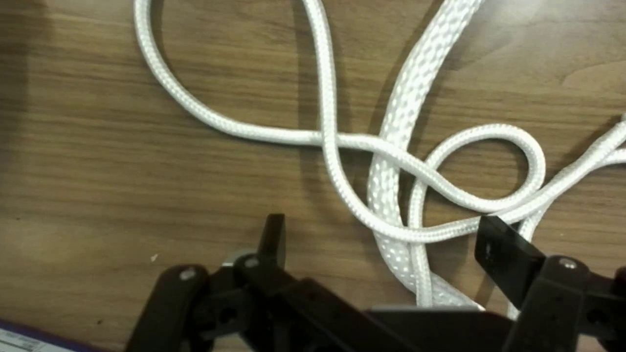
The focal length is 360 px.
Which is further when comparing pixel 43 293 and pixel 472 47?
pixel 43 293

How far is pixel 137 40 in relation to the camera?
15.3 cm

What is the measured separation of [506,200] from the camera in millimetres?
162

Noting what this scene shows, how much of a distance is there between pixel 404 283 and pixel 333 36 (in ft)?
0.387

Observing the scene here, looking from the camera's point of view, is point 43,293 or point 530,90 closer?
point 530,90

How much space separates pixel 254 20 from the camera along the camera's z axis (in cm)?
15.1

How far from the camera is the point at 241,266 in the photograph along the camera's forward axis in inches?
4.43

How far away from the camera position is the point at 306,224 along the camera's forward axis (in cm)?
17.3

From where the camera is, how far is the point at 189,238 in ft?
0.571

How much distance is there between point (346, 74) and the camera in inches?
6.17

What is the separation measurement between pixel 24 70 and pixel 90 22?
3.7 centimetres

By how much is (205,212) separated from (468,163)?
0.413 feet

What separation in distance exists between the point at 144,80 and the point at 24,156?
6.7 centimetres

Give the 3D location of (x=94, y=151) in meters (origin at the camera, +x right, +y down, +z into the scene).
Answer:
(-0.100, -0.012, 0.164)

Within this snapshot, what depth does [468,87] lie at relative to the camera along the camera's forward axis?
15.9cm

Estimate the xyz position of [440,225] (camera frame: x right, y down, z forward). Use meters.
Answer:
(0.061, 0.023, 0.173)

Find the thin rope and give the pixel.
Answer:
(328, 118)

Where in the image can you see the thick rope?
[408, 98]
